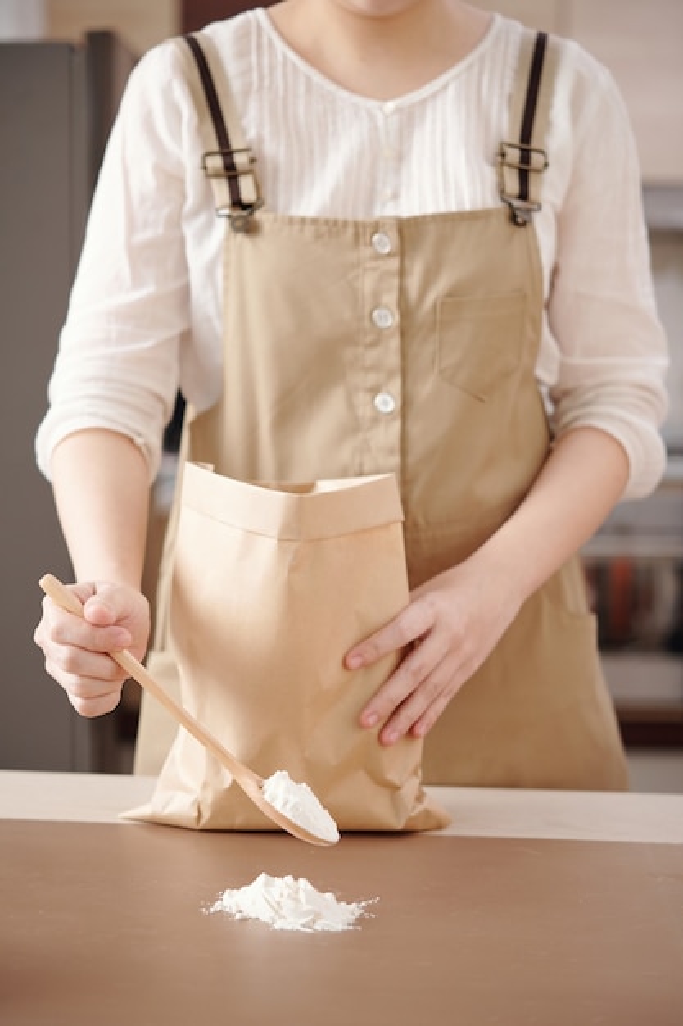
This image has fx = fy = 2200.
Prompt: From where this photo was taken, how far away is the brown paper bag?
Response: It's 5.0 ft away.

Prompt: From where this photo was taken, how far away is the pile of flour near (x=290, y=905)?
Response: It's 4.6 ft away.

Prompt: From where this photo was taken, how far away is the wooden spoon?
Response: It's 5.0 ft away.

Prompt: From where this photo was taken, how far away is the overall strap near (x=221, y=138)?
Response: It's 5.9 ft away.

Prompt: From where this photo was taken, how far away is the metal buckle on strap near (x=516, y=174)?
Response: It's 5.9 ft away.

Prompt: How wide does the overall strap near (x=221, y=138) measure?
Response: The overall strap near (x=221, y=138): about 0.1 ft.

